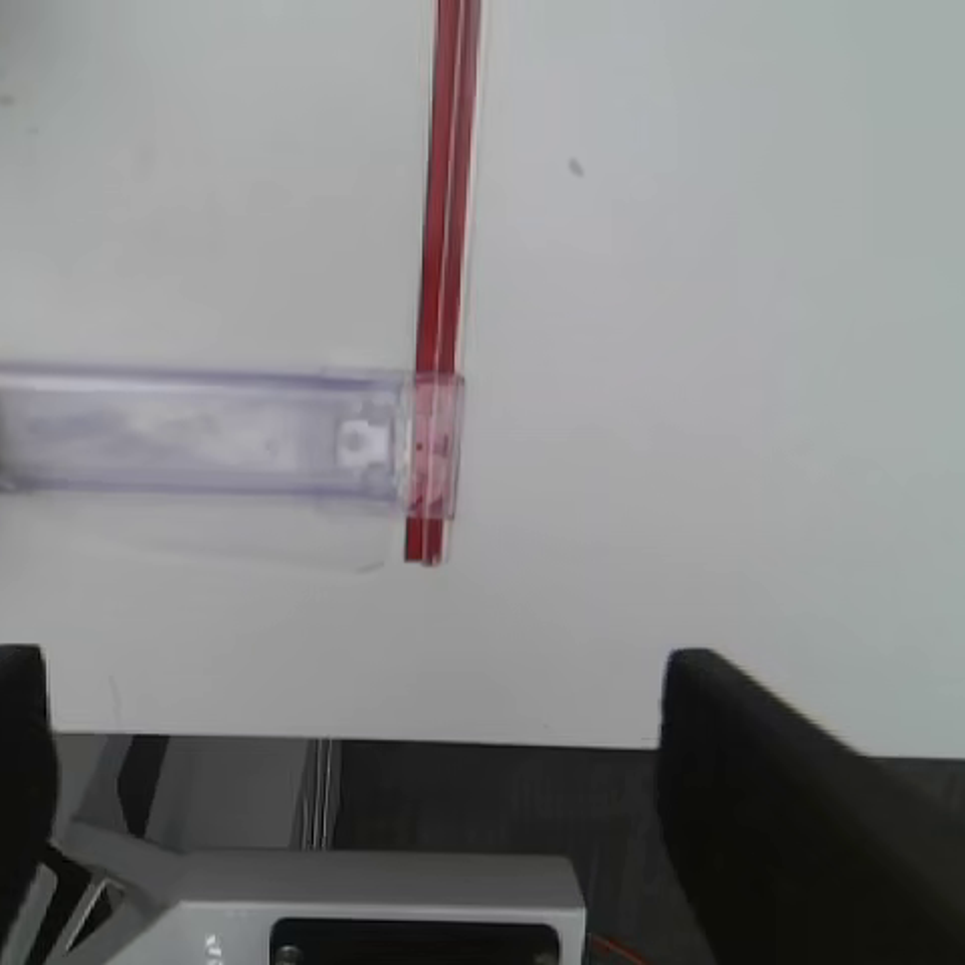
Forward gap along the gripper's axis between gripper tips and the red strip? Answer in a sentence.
It's 14.4 centimetres.

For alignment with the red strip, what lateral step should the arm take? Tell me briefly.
For the red strip: 2.3 centimetres to the right.

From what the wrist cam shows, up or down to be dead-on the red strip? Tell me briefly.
Direction: up.

